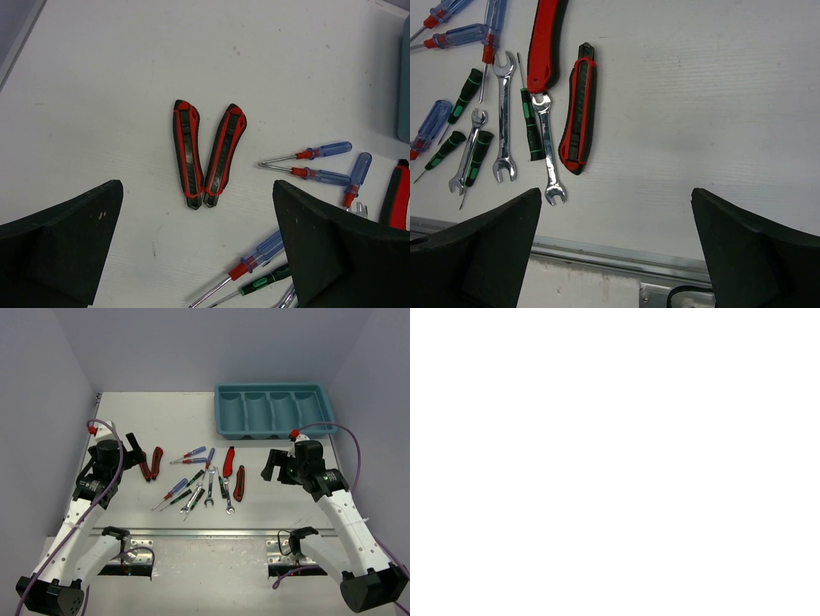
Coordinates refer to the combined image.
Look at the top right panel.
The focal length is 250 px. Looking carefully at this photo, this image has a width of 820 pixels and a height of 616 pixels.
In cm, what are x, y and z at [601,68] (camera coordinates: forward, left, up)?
(30.6, 2.1, 10.6)

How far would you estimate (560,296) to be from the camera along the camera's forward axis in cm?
37.4

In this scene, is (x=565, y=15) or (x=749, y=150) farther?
(x=565, y=15)

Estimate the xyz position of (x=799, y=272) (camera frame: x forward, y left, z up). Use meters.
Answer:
(0.061, -0.045, -0.029)

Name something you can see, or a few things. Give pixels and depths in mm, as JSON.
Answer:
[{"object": "redder knife", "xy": [548, 39], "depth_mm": 299}]

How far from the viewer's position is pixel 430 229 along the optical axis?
433 mm

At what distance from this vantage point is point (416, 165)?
0.42 meters

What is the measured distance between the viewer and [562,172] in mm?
345

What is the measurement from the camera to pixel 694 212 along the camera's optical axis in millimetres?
144

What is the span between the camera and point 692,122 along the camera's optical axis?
0.942 ft

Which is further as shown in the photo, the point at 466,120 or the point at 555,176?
the point at 466,120

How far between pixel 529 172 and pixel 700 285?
0.27 metres

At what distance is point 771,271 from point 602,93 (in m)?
0.27

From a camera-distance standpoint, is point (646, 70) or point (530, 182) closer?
point (646, 70)

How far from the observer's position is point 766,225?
0.09 meters

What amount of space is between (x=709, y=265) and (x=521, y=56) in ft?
1.09

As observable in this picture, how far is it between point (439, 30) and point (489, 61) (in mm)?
105

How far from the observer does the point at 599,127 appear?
32.0 cm
